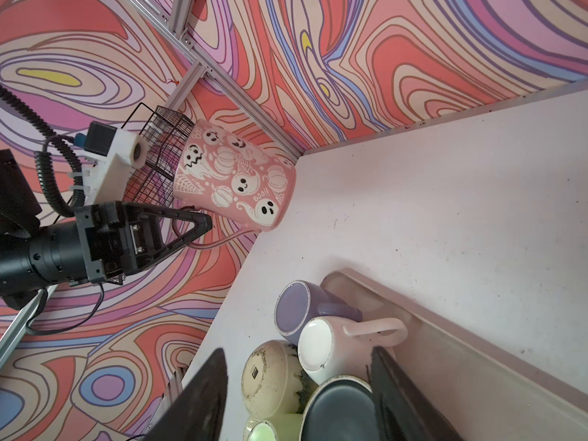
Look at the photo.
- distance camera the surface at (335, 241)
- Around 485 millimetres.
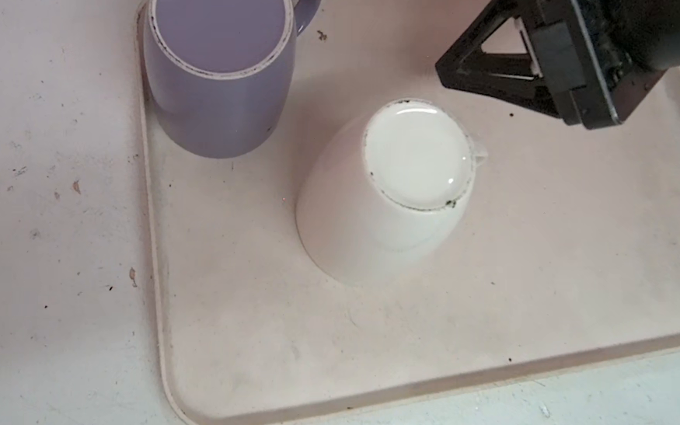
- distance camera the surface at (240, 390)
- Around 295 millimetres.
